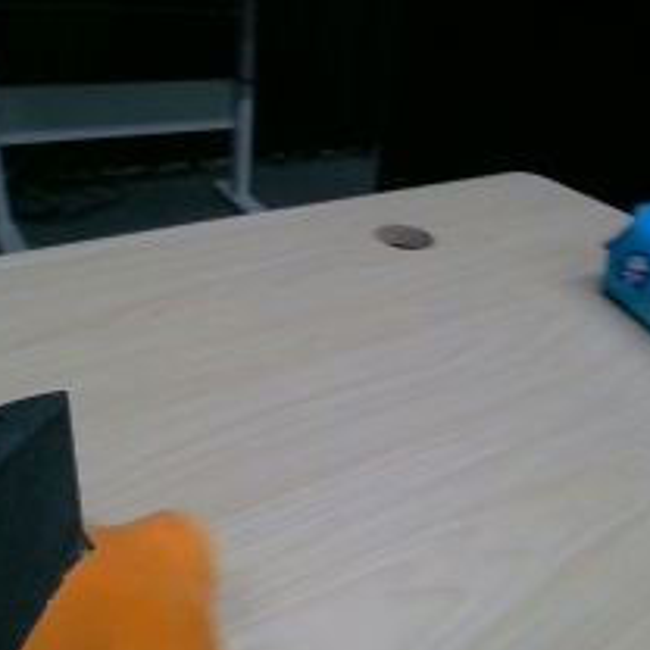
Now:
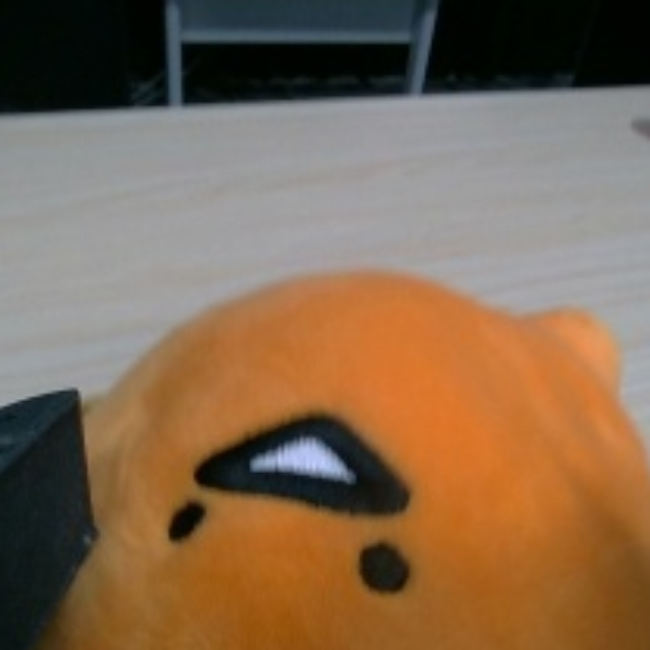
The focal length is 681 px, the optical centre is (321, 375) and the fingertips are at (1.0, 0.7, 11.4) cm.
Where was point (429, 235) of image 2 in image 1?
[165, 379]
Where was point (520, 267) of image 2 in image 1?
[249, 400]
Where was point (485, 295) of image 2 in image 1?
[210, 436]
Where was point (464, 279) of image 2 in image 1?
[194, 420]
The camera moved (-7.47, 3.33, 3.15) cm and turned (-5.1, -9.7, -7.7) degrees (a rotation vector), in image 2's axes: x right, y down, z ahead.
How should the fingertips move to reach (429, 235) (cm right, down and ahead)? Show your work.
Match in image 1: (165, 379)
Lens distortion: small
With the camera's turn undone = (165, 379) rotated by (5.1, 9.7, 7.7) degrees = (287, 306)
Shift in x = 287 − 429 = -142 px
Pixels from centre = 287 − 321 = -34 px
Depth = (focal length × move right − pixels from centre × move ahead) ÷ shift = (681 × (-7.47) − (-34) × 3.15) ÷ (-142) = (-5087.07 − (-107.1)) ÷ (-142) = -4979.97 ÷ (-142) = 35.1 cm
Right of the camera = (x − centre x) × depth ÷ focal length = (429 − 321) × 35.1 ÷ 681 = 5.6 cm
Down from the camera = (y − centre y) × depth ÷ focal length = (235 − 375) × 35.1 ÷ 681 = -7.2 cm
Offset = (right, down, depth) − fingertips = (5.6, -7.2, 35.1) − (1.0, 0.7, 11.4) = (4.6, -7.9, 23.7) cm
Between the fingers? no
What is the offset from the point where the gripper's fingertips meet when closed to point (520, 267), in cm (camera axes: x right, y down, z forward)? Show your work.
Match in image 1: (249, 400)
Lens distortion: small
With the camera's turn undone = (249, 400) rotated by (5.1, 9.7, 7.7) degrees = (366, 337)
Shift in x = 366 − 520 = -154 px
Pixels from centre = 366 − 321 = 45 px
Depth = (focal length × move right − pixels from centre × move ahead) ÷ shift = (681 × (-7.47) − 45 × 3.15) ÷ (-154) = (-5087.07 − 141.75) ÷ (-154) = -5228.82 ÷ (-154) = 34.0 cm
Right of the camera = (x − centre x) × depth ÷ focal length = (520 − 321) × 34.0 ÷ 681 = 9.9 cm
Down from the camera = (y − centre y) × depth ÷ focal length = (267 − 375) × 34.0 ÷ 681 = -5.4 cm
Offset = (right, down, depth) − fingertips = (9.9, -5.4, 34.0) − (1.0, 0.7, 11.4) = (8.9, -6.1, 22.6) cm
Between the fingers? no
